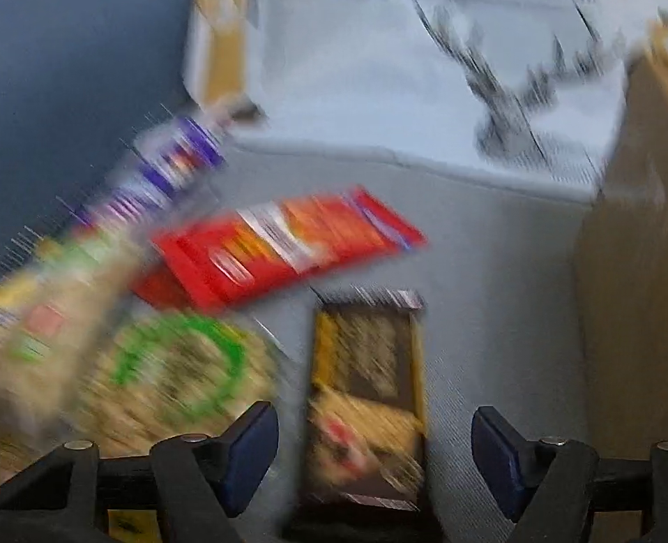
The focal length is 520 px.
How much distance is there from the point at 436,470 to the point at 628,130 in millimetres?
170

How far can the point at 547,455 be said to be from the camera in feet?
0.29

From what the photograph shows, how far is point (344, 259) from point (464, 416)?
10.6 centimetres

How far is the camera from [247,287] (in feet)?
0.79

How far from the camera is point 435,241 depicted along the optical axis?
0.30m

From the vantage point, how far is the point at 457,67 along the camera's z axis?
1.435 feet

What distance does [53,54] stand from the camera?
0.25 meters

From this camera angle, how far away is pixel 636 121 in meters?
0.19

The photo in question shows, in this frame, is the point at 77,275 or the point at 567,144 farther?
the point at 567,144

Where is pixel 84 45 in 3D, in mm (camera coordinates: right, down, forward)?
(-154, -138, 271)

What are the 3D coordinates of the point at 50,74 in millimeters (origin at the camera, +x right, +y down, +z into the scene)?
(-159, -110, 245)

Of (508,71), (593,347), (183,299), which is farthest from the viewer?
(508,71)

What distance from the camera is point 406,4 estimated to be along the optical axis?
43.8cm

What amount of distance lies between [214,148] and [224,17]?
4.77 inches

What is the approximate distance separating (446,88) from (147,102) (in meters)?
0.26

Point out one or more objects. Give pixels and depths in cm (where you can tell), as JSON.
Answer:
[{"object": "red packet", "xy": [283, 243], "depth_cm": 27.1}, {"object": "dark brown bar", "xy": [367, 390]}]

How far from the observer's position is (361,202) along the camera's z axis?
0.32m
